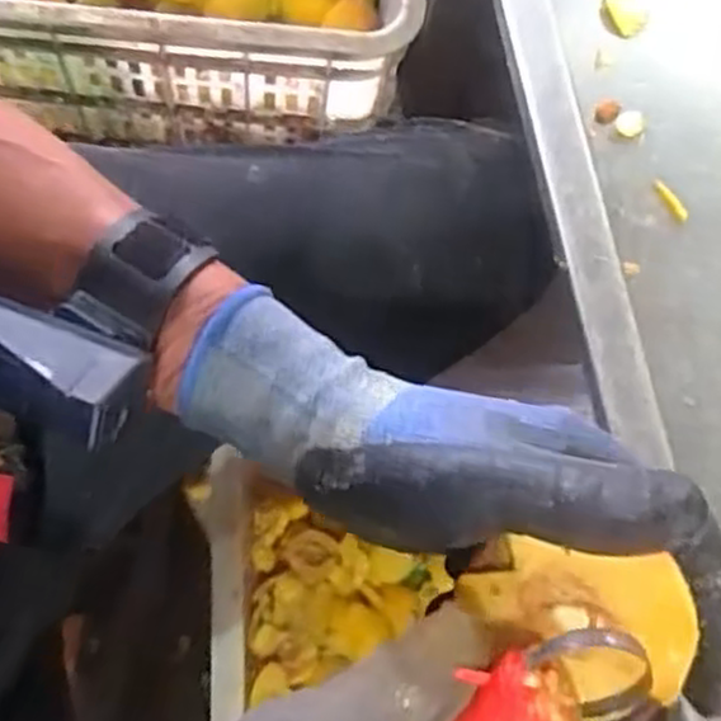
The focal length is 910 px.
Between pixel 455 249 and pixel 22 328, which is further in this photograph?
pixel 455 249

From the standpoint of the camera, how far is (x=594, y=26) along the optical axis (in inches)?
18.67

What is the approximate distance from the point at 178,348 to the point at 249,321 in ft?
0.088

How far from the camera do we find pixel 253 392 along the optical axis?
0.305 m

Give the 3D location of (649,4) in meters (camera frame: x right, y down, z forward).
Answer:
(0.158, -0.196, 0.483)

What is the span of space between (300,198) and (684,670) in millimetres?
261

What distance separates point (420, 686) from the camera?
26.2 cm

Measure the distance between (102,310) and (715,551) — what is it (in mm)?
207

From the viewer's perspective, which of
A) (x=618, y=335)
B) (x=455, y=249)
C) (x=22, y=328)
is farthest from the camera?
(x=455, y=249)

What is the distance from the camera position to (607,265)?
38.6 cm

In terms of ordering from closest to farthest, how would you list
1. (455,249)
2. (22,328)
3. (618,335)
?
(22,328) < (618,335) < (455,249)

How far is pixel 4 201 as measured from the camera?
317 millimetres

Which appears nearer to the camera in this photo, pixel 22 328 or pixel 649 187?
pixel 22 328

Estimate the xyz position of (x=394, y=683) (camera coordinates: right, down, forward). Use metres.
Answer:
(0.008, 0.086, 0.262)

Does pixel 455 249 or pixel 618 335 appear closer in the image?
pixel 618 335

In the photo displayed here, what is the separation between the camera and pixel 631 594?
26.3cm

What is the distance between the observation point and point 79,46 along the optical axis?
2.076 feet

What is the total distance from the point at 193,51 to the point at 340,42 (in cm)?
11.2

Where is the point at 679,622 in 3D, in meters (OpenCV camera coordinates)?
(0.085, 0.068, 0.260)

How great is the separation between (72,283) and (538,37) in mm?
244

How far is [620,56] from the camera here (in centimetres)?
47.0

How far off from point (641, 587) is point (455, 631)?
52 mm

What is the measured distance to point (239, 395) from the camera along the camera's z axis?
1.009 feet
